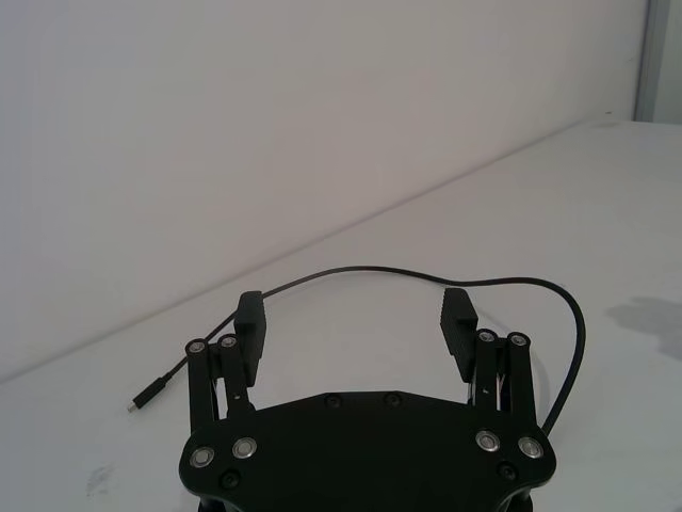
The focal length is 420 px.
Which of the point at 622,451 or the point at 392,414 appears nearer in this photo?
the point at 392,414

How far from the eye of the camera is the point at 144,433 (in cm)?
32.6

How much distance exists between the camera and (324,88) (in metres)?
0.46

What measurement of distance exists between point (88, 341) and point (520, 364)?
465 mm

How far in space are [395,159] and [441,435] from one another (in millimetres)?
469

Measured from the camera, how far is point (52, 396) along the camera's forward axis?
1.290ft

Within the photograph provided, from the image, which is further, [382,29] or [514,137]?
[514,137]

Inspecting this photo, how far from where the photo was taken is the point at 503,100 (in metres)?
0.57

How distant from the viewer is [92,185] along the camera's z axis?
394 mm

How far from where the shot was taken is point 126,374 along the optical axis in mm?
393

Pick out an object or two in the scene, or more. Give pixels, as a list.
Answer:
- cable (362, 270)

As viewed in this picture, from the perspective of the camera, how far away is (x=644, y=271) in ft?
1.13

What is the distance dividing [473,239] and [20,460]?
0.45 metres

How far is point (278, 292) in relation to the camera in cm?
44.8

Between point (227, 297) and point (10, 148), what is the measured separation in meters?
0.24

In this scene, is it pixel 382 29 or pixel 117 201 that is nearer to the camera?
pixel 117 201

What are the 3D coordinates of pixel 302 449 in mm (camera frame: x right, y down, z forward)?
(-9, 44, 98)

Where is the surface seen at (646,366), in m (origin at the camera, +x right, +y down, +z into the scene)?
(0.199, 0.069, 0.271)
